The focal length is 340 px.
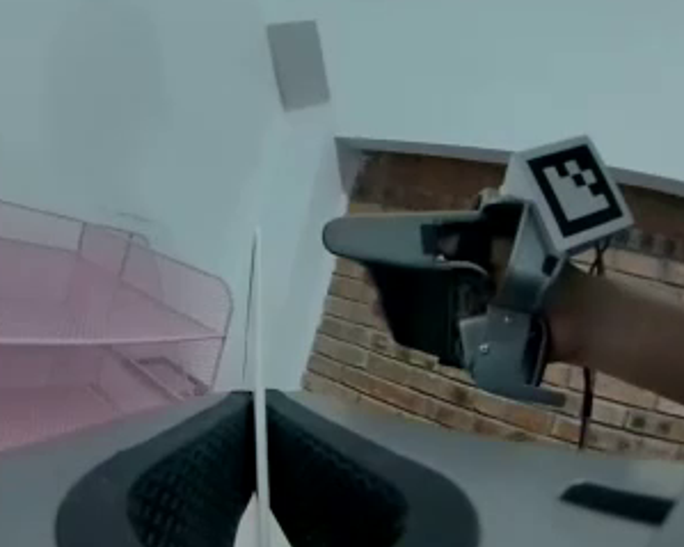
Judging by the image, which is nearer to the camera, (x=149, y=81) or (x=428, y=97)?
(x=149, y=81)

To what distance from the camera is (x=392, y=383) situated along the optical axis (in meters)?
0.910

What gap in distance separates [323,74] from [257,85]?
16.8 cm

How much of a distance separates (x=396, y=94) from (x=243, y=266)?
1.905ft

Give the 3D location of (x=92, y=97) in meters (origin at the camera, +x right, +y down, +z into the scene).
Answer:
(-0.370, -0.269, 0.391)

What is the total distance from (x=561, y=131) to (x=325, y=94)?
1.818 feet

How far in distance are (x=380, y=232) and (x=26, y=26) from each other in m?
0.527

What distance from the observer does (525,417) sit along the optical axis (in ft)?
2.624

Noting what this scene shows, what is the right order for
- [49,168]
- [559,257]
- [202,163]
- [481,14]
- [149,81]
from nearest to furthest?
1. [559,257]
2. [49,168]
3. [149,81]
4. [202,163]
5. [481,14]

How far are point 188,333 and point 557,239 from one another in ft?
0.929

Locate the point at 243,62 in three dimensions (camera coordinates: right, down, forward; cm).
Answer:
(-20.6, -48.1, 67.4)

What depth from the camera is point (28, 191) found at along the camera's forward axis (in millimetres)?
343

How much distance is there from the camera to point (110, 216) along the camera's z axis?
1.589 feet

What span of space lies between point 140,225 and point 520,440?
0.965m

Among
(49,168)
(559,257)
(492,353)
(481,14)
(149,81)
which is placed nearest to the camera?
(559,257)

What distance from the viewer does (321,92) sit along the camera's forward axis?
806mm

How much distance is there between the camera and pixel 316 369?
97.9 cm

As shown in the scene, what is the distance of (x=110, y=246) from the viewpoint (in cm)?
44.8

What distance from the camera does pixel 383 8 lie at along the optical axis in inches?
32.10

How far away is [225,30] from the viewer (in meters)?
0.597

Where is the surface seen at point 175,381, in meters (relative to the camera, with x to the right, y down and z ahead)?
(-0.140, 0.097, 0.270)

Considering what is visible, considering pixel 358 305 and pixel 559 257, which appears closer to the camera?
pixel 559 257

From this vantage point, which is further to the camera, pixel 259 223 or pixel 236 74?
pixel 259 223
